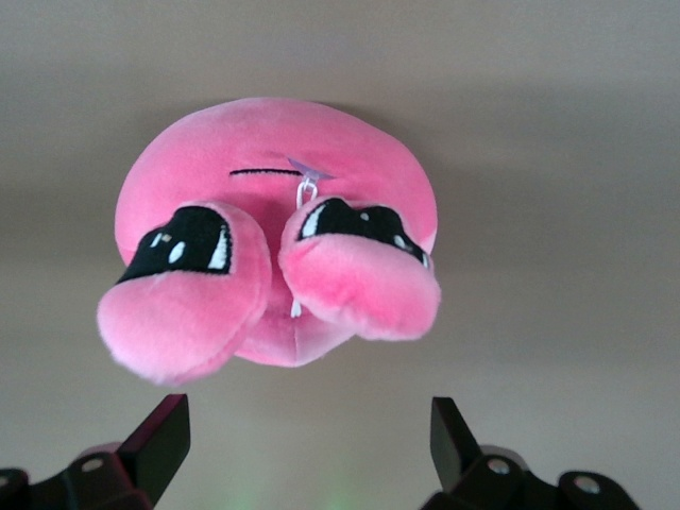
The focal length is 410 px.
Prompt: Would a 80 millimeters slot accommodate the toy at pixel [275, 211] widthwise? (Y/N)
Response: N

